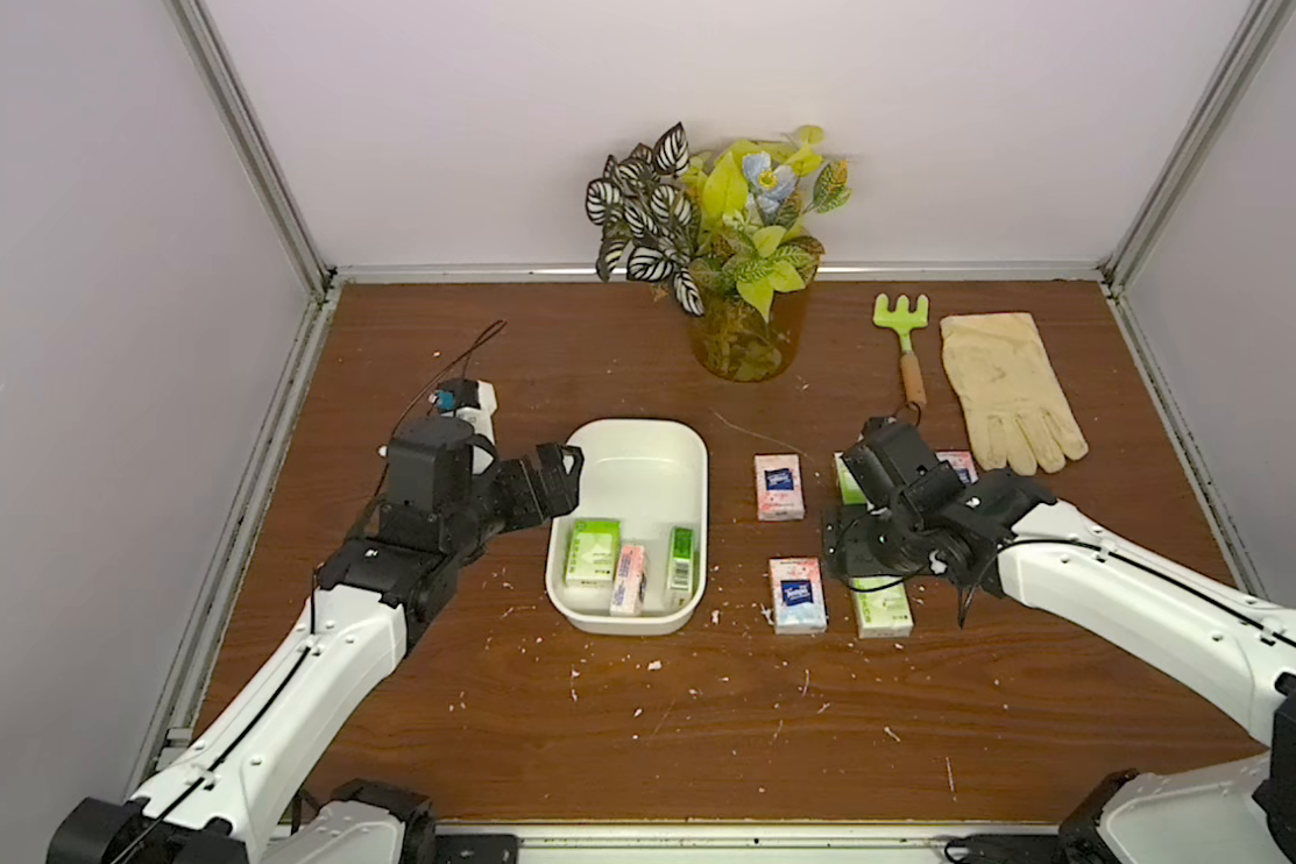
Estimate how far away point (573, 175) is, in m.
0.992
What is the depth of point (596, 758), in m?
0.834
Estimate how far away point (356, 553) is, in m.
0.615
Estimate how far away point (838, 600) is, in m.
0.917
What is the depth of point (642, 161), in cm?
98.2
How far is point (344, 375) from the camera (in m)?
1.144
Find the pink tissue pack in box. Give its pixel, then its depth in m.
(800, 601), 0.891 m
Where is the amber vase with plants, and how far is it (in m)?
(729, 224), 0.982 m
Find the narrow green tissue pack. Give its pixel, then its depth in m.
(681, 586), 0.870 m
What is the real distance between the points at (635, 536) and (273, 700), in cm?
50.9
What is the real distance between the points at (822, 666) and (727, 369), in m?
0.391
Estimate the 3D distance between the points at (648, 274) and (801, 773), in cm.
53.3
